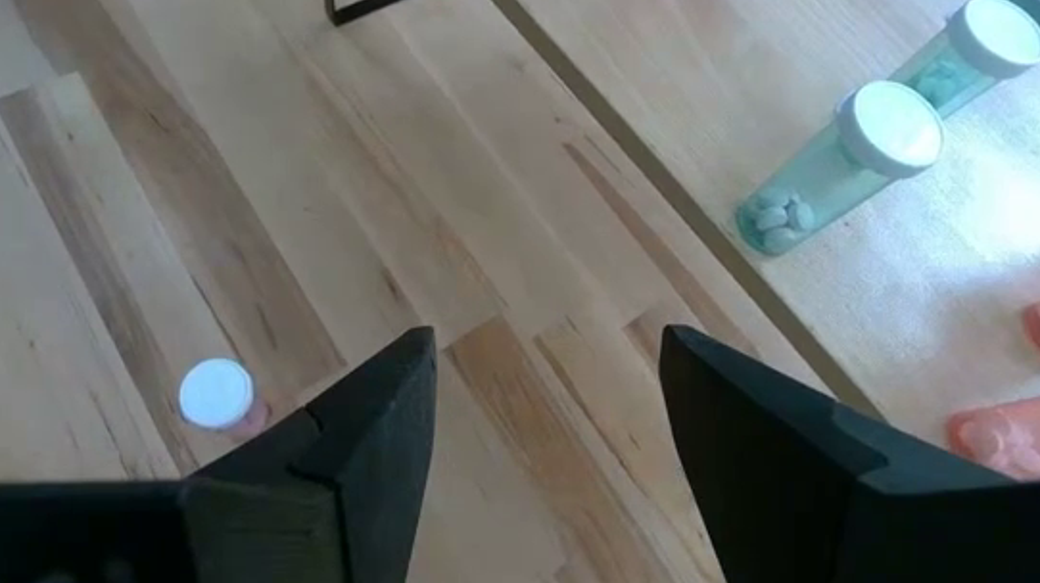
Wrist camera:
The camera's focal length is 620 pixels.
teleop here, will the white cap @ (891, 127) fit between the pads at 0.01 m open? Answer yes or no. no
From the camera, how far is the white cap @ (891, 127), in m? approximately 0.155 m
